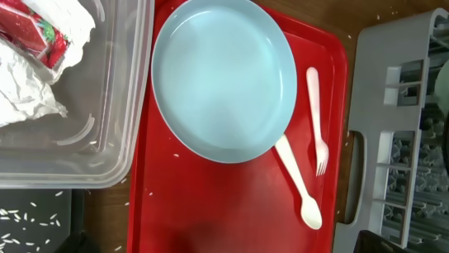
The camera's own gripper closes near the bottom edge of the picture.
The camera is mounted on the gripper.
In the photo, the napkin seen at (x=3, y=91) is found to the left of the gripper.
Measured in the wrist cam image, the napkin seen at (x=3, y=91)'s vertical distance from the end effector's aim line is 26 millimeters up.
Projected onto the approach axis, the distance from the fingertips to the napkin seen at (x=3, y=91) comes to 118 millimeters.
